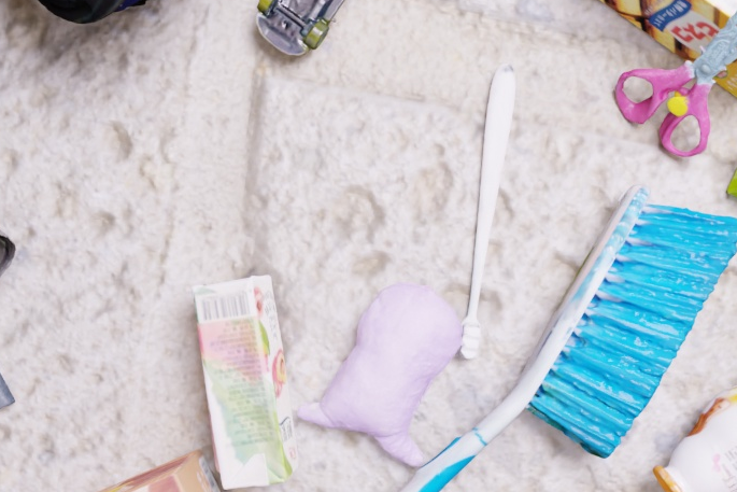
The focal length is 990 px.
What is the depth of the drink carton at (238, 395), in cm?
58.9
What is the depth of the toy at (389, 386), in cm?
59.8
